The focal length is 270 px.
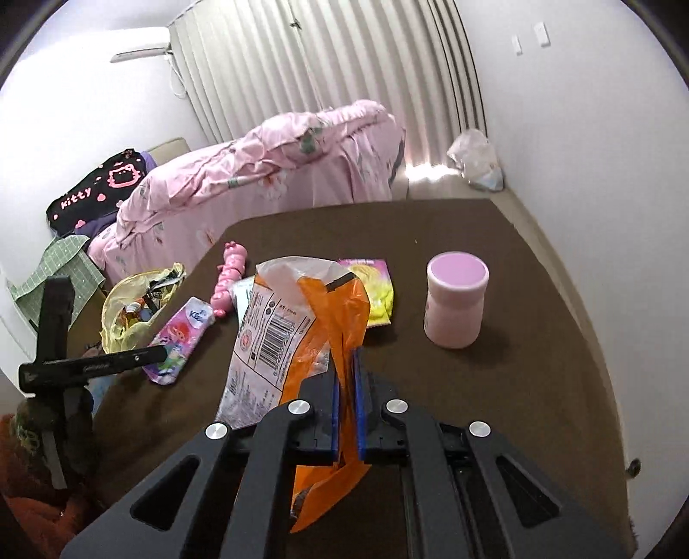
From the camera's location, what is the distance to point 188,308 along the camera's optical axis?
29.1 cm

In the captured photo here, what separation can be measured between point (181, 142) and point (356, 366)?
3.002m

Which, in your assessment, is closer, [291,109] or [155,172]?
[155,172]

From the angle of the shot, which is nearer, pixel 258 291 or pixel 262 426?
pixel 262 426

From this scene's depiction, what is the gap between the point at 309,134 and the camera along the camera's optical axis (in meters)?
0.472

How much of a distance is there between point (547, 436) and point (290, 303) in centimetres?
19.8

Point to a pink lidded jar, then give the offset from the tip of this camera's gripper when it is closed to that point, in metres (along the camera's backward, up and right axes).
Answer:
[454,305], offset (-0.058, 0.024, 0.080)

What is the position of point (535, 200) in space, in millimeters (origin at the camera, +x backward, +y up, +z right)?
(-1039, 449, 961)

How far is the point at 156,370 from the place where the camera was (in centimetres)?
22.8

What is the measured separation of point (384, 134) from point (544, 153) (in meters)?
0.737

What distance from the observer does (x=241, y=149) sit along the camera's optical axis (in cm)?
58.7

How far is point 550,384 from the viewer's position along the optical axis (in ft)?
0.519

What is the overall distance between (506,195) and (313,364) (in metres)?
1.809

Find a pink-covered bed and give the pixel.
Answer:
(267, 171)

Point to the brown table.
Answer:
(517, 386)

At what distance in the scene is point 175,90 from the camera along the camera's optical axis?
184.7cm

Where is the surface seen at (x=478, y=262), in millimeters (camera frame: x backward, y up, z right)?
(-194, 21, 107)

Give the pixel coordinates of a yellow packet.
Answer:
(374, 292)

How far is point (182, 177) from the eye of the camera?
0.658m

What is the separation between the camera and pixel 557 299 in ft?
0.734

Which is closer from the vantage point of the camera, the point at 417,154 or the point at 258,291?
the point at 258,291
